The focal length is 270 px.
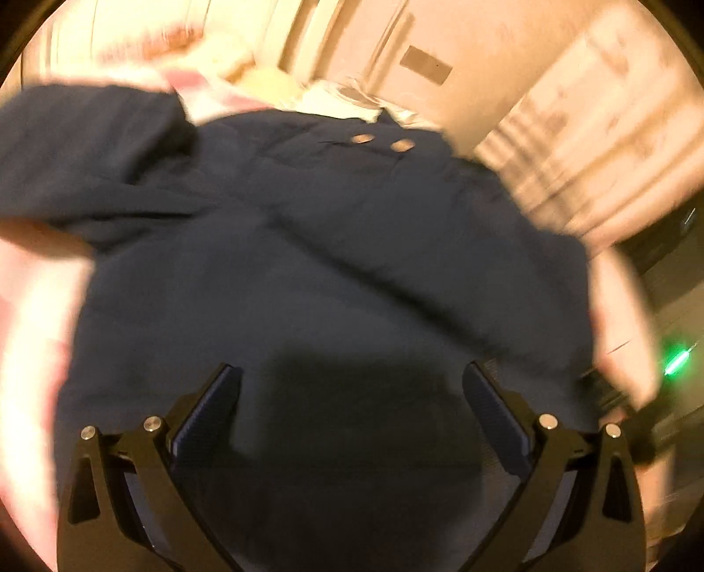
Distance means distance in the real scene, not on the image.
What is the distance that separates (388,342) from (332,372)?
0.035 metres

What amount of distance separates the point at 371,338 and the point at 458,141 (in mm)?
1039

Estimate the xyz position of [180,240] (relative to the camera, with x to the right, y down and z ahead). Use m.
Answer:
(-0.091, -0.026, 0.122)

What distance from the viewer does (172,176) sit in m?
0.129

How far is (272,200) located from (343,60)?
0.850 meters

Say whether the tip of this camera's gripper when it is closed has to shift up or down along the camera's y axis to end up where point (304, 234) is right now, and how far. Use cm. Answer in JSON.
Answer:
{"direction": "up", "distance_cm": 6.7}

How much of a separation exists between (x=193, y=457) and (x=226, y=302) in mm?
75

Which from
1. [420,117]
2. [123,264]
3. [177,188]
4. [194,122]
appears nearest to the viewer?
[123,264]

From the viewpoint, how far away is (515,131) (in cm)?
58.3

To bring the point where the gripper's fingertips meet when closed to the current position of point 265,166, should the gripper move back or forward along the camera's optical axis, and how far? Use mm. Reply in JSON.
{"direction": "forward", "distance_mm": 41}

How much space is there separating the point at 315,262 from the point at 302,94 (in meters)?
0.716

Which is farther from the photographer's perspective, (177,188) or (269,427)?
(177,188)

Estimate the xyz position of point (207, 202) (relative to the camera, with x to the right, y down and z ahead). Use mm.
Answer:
(-86, -52, 140)

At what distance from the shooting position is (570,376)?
0.530 ft

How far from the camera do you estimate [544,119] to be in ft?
1.644

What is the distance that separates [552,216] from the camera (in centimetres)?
55.8

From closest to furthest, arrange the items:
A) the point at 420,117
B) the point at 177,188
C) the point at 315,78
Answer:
the point at 177,188 < the point at 315,78 < the point at 420,117

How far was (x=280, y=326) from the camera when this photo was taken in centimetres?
12.7

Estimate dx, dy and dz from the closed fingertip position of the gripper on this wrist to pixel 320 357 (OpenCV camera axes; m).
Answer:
(-0.015, -0.002, -0.004)

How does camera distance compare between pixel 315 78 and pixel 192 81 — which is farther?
pixel 315 78

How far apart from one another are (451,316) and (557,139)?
2.530ft

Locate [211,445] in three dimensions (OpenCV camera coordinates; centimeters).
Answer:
(-5.2, 5.8, 7.9)

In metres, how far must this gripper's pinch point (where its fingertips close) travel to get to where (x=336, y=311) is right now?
0.027

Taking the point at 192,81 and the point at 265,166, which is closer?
the point at 265,166

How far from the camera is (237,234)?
0.459 ft

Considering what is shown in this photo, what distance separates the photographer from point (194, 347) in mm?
106

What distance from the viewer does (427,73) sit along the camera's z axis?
674 mm
